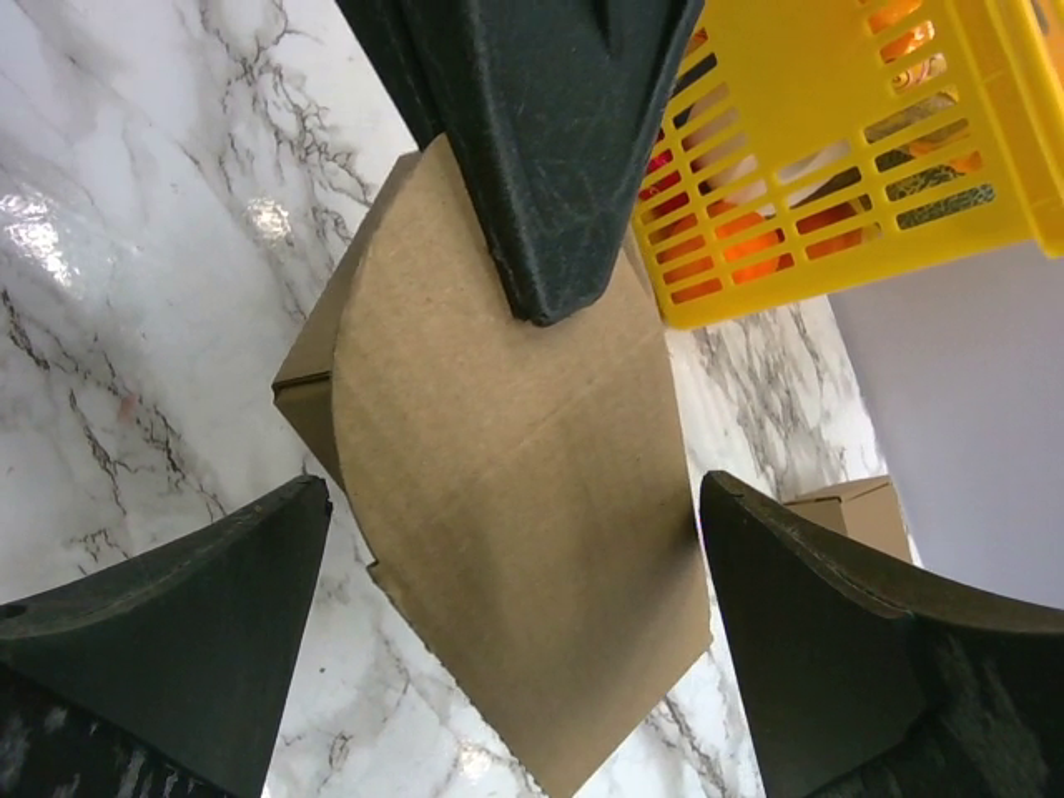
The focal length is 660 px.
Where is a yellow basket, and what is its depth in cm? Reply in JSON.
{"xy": [852, 142], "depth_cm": 32.4}
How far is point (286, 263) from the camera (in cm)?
29.3
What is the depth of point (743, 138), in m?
0.369
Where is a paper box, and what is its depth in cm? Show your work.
Pixel: (504, 453)
Opposite edges: (372, 567), (663, 336)
Size in the image = √((663 - 372)² + (567 - 336)²) = 372 px
Physical size ≈ 5.8 cm
Distance = focal length · physical size / size in the image = 660 · 5.8 / 372 = 10.3 cm
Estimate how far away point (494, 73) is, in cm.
7.5
